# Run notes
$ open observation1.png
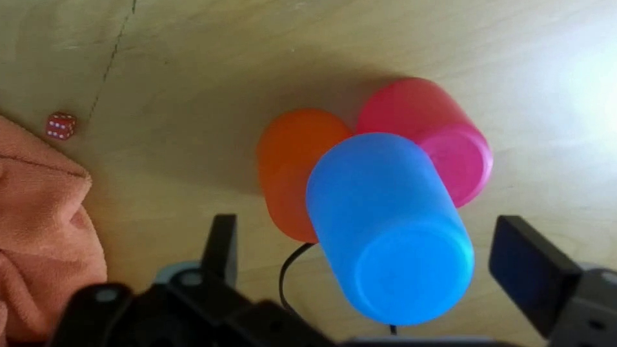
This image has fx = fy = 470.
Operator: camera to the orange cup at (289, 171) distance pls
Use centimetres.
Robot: about 27.3 centimetres
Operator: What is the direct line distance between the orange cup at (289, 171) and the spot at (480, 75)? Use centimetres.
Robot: about 16.3 centimetres
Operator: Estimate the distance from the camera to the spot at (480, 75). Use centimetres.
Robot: about 34.3 centimetres
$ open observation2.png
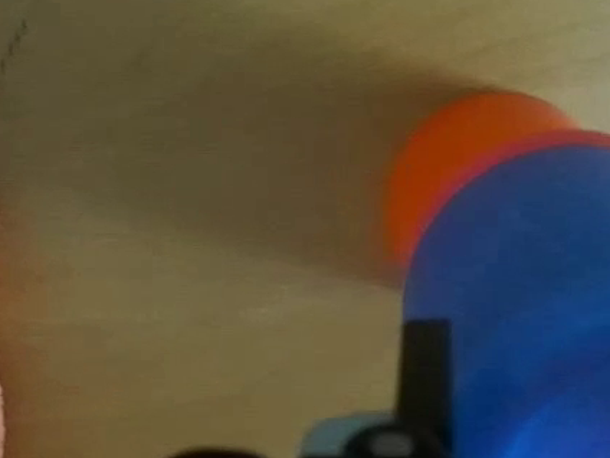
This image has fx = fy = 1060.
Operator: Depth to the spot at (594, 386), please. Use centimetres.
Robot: about 14.7 centimetres
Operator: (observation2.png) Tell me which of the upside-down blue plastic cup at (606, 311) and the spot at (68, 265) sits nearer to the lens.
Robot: the upside-down blue plastic cup at (606, 311)
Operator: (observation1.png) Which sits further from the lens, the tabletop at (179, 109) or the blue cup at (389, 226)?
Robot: the tabletop
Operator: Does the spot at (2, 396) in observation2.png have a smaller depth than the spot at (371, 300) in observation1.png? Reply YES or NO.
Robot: NO
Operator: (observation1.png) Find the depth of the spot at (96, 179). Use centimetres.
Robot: about 35.2 centimetres
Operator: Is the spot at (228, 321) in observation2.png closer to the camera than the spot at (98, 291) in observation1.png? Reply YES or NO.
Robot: NO
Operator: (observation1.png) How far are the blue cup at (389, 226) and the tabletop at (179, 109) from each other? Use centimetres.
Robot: about 20.3 centimetres
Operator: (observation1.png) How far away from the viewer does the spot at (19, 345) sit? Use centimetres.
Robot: about 37.2 centimetres
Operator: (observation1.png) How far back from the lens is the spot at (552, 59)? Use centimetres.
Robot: about 34.3 centimetres
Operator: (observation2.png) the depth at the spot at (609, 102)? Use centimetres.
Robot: about 33.9 centimetres
